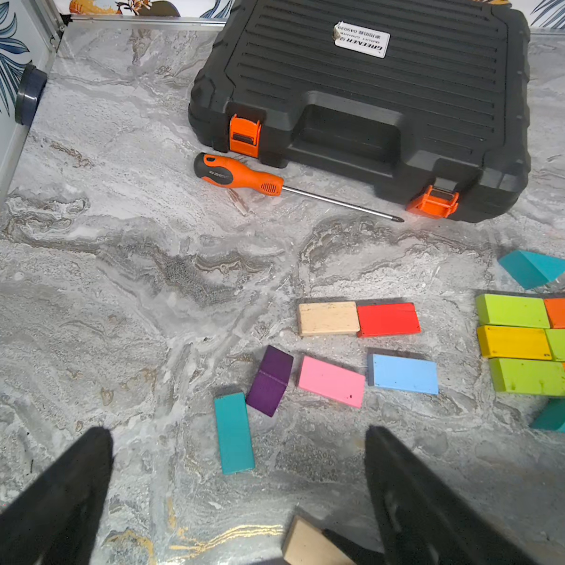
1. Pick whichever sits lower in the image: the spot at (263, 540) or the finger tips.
The spot at (263, 540)
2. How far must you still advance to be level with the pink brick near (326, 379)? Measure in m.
0.163
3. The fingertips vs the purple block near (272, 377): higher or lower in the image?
Lower
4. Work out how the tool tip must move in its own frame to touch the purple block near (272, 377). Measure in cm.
3.1 to the right, then 12.9 down, then 15.5 forward
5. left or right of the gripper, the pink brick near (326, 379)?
right
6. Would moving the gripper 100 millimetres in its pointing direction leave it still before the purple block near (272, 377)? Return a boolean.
True
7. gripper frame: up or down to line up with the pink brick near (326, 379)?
down
